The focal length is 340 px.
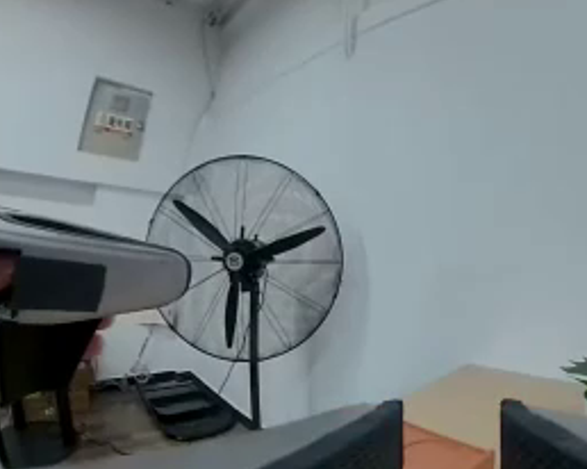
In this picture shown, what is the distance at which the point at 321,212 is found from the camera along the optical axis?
4.123ft

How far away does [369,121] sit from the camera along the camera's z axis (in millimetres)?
1318

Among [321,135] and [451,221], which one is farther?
[321,135]

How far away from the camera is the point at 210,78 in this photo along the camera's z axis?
2.858m

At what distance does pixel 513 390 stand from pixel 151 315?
2547 millimetres

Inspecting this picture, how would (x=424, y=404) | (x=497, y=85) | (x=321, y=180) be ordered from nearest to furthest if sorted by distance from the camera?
(x=424, y=404) → (x=497, y=85) → (x=321, y=180)

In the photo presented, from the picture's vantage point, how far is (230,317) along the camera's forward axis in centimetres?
132.5

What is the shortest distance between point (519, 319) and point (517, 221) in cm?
27.7

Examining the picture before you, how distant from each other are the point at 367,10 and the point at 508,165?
1.102 meters

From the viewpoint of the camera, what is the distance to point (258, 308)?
4.535 ft

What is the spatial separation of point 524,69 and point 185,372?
289.1 centimetres

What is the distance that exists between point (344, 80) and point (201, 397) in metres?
2.116

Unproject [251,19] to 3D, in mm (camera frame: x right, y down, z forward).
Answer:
(-419, -1568, 2505)

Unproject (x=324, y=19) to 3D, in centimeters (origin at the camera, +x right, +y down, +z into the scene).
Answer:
(8.1, -112.7, 171.1)

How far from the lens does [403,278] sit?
1.110 m

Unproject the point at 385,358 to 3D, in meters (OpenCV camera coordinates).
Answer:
(0.296, 0.437, 1.151)

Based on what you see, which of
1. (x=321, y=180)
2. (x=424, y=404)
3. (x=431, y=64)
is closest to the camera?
(x=424, y=404)

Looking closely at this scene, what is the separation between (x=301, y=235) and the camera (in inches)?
49.71

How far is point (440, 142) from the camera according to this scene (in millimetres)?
1034

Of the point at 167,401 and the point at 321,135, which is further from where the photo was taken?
the point at 167,401

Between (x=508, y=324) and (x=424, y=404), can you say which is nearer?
(x=424, y=404)

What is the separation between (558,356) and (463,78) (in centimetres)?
92.3

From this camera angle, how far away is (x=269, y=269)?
1.347m
